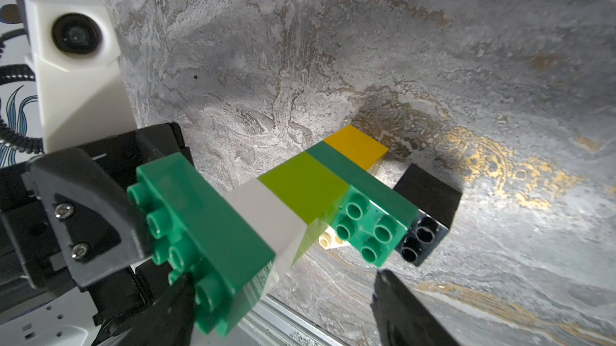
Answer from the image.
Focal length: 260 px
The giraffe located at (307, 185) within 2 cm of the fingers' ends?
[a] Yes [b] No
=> [b]
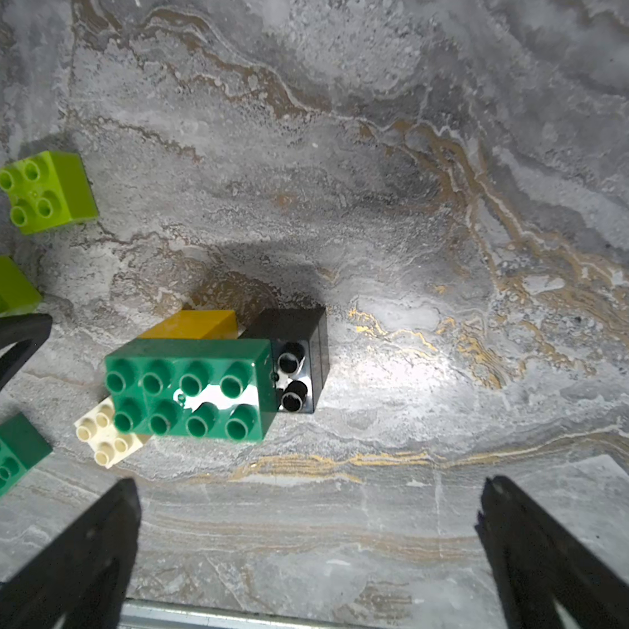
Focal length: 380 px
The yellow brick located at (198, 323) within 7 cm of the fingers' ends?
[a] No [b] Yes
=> [a]
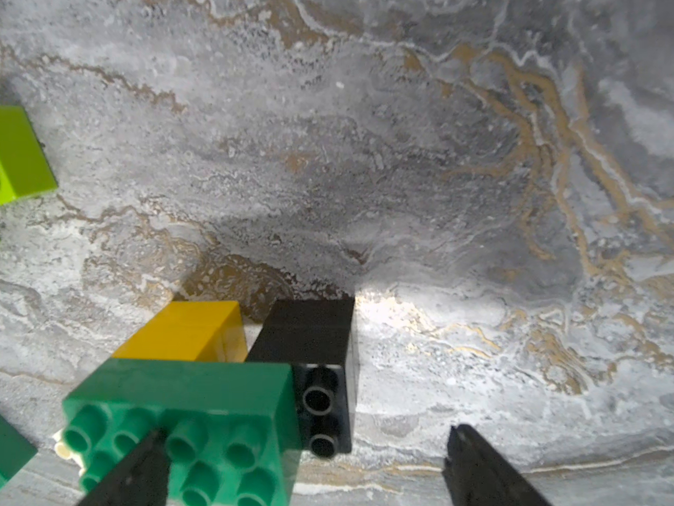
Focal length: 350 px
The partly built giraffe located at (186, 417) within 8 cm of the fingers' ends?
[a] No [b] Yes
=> [b]
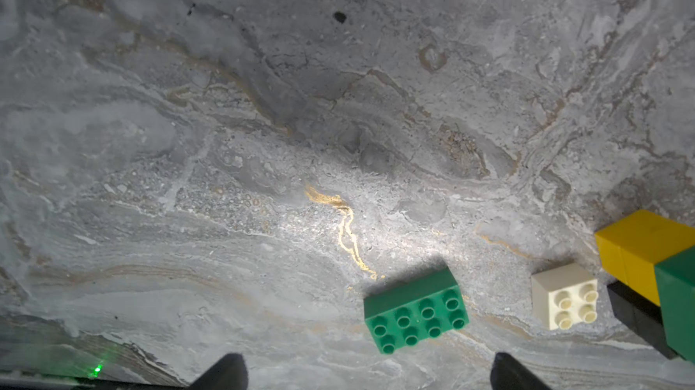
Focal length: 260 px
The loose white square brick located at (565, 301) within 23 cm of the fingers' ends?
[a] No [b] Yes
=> [b]
